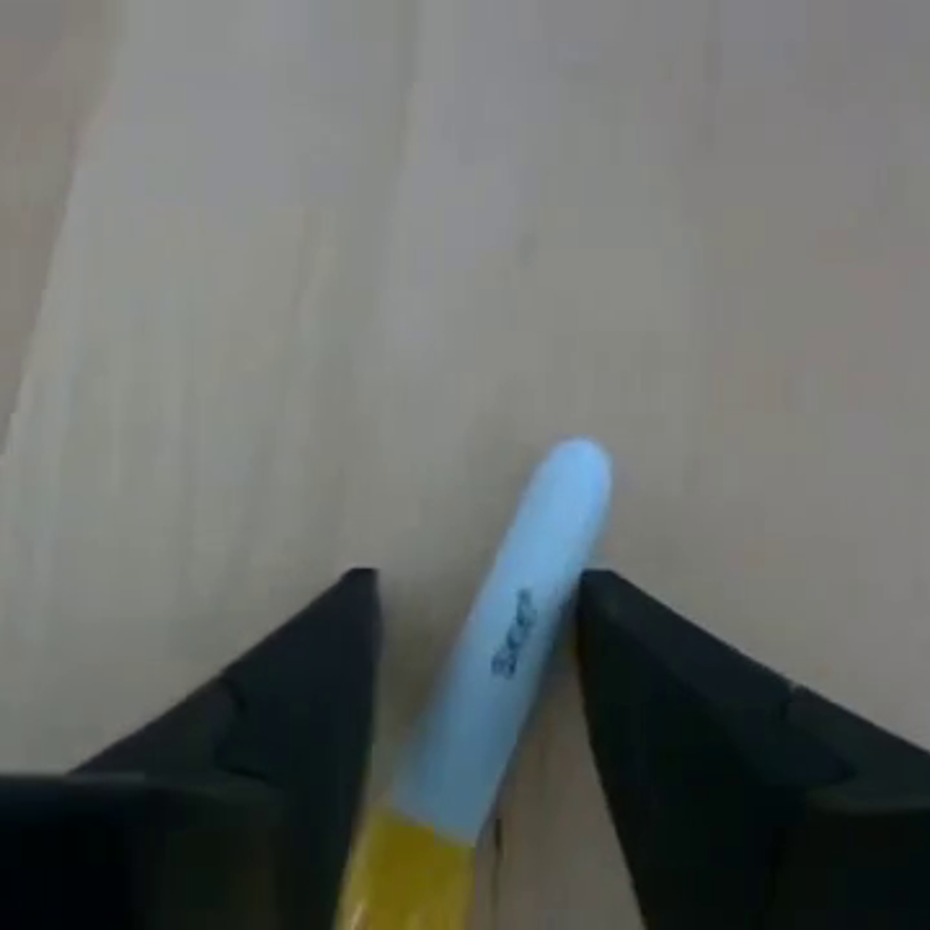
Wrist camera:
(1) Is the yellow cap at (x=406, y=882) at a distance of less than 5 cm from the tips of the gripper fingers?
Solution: yes
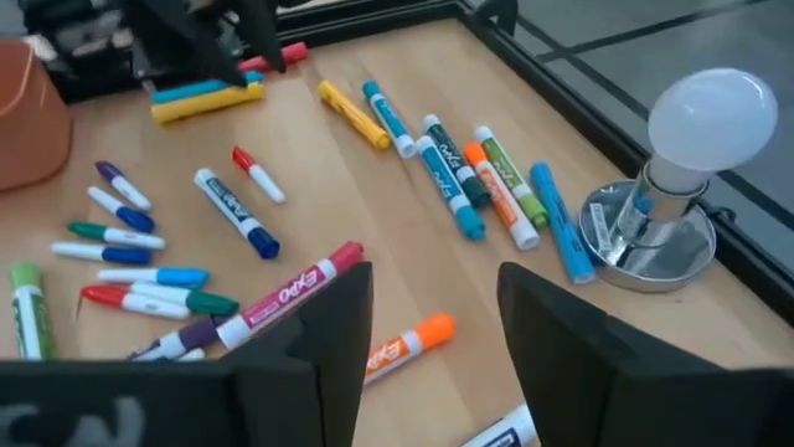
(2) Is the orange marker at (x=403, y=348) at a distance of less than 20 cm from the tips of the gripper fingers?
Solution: yes
